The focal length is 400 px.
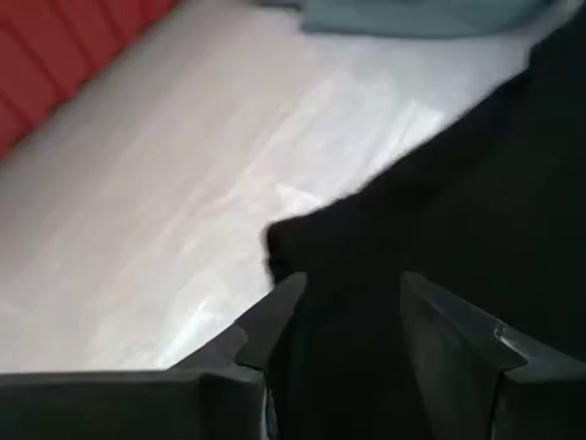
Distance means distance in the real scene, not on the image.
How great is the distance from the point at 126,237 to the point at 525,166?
233 mm

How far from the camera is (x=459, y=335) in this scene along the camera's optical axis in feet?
0.224

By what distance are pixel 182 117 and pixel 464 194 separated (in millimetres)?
199

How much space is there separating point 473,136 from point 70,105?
288mm

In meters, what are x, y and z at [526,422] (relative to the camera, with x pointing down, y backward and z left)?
(0.027, -0.050, -0.031)

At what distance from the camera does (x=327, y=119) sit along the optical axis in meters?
0.269

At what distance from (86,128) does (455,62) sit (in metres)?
0.271

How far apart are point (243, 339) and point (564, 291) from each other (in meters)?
0.170

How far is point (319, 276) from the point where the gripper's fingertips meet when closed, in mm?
90

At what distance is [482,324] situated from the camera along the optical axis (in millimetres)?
72

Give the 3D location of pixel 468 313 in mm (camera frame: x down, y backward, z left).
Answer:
(19, -77, -35)

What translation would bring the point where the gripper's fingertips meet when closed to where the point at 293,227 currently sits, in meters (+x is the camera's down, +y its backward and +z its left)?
(-0.016, -0.113, 0.016)

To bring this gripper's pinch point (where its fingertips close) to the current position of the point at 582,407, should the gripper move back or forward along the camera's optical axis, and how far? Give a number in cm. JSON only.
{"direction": "back", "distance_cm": 6.8}

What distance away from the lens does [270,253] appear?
21.8cm

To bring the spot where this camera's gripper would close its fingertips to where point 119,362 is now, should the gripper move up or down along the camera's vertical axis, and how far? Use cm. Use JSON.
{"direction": "down", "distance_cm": 5.1}

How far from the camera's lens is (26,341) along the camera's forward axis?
21.3 cm

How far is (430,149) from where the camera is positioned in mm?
232

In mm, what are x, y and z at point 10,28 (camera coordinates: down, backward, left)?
(-115, -247, 169)

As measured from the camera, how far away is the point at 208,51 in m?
0.325

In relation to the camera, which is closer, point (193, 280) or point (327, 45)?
point (193, 280)

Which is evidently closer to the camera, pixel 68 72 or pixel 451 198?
pixel 451 198

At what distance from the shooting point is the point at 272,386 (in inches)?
2.50

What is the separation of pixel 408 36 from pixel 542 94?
110 millimetres

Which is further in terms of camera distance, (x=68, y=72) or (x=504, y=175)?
(x=68, y=72)

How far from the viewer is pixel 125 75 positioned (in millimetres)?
320
